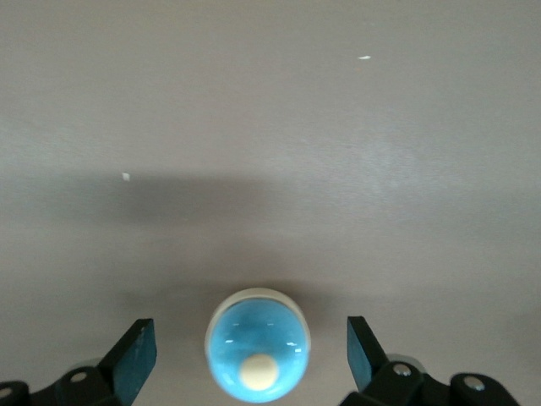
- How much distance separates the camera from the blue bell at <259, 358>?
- 17.2 centimeters
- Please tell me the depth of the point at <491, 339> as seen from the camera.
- 21.4 centimeters
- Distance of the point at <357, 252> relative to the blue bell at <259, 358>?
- 8.8 centimeters
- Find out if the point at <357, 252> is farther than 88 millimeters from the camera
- Yes
